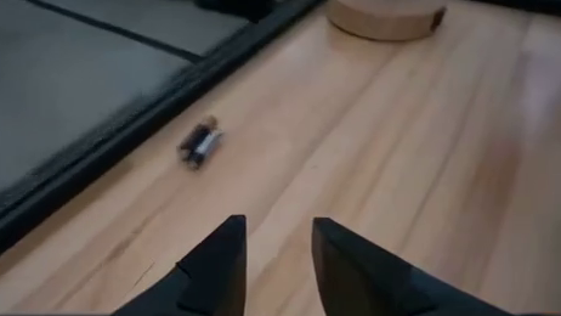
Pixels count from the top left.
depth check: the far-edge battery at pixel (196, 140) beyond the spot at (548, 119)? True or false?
false

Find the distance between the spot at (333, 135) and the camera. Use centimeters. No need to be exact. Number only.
35

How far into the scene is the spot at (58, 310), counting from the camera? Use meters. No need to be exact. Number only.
0.22

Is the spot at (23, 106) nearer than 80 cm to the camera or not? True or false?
false

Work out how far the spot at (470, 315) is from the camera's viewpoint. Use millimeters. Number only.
59

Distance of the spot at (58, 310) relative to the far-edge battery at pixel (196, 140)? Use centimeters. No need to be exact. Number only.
16

